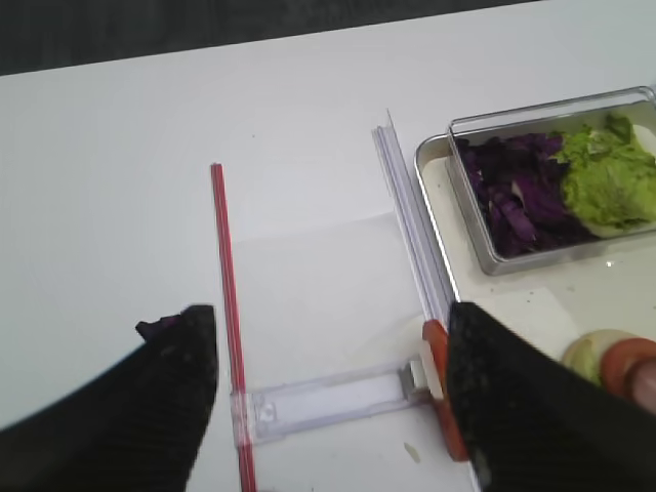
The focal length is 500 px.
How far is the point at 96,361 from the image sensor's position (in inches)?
16.04

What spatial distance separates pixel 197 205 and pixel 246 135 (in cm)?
8.7

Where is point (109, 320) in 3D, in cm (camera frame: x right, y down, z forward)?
(-18.3, 8.2, 42.2)

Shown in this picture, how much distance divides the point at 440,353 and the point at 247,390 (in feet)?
0.51

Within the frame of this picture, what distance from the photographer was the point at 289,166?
48.2cm

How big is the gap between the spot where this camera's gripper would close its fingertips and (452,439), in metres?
0.27

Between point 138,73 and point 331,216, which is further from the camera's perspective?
point 138,73

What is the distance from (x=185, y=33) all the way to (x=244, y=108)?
0.97 meters

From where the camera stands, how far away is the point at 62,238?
45.4 centimetres

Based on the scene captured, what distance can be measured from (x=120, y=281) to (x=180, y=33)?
1096 mm

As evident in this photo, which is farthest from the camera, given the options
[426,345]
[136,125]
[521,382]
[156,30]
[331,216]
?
[156,30]

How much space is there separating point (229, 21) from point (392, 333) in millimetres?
1195

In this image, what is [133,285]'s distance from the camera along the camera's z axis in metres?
0.43

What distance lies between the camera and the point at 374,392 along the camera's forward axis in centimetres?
39.3

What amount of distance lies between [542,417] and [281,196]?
407 millimetres

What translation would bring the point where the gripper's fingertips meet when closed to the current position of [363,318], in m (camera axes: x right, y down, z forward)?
(0.027, 0.052, 0.297)

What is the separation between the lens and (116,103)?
51.8cm

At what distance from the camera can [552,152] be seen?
0.47 meters

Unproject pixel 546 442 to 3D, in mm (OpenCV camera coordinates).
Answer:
(30, 31, 70)

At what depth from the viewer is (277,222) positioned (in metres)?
0.46

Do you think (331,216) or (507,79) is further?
(507,79)

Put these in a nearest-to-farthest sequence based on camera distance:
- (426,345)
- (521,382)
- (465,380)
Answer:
1. (521,382)
2. (465,380)
3. (426,345)

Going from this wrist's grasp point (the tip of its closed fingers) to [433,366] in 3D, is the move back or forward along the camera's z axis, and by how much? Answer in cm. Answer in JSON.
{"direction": "forward", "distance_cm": 23.2}

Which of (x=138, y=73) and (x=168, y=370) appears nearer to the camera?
(x=168, y=370)

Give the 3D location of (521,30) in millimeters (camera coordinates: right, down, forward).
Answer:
(208, -208, 549)

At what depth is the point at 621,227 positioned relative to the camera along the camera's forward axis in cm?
43.5

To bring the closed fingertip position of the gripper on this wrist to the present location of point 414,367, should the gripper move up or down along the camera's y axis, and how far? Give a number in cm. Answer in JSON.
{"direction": "down", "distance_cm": 7.5}
